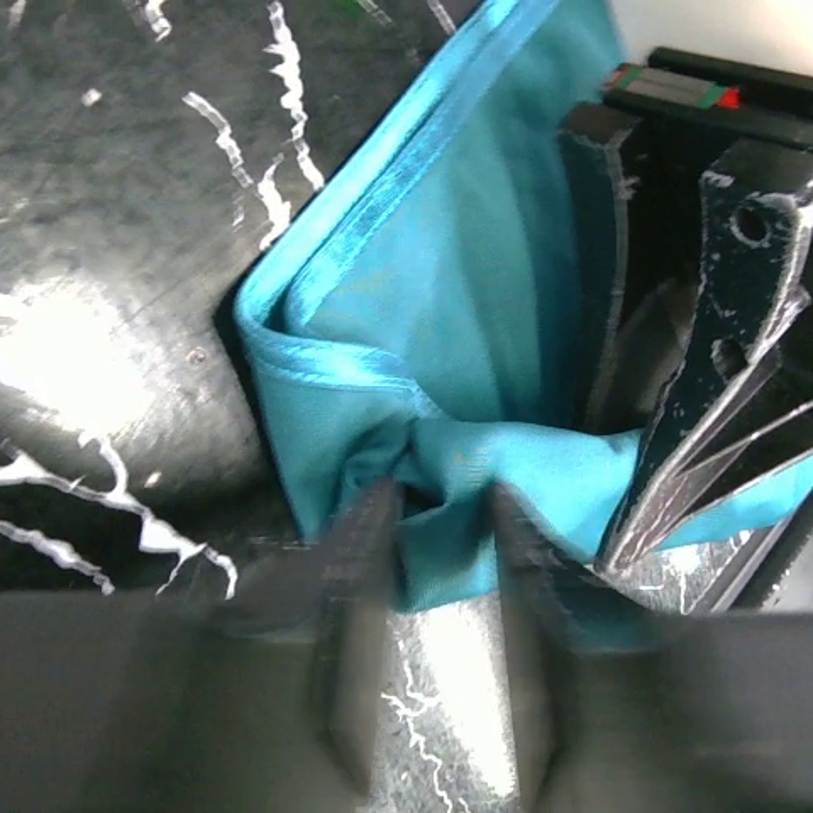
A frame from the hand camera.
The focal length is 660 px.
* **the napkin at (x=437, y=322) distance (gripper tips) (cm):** 5.1
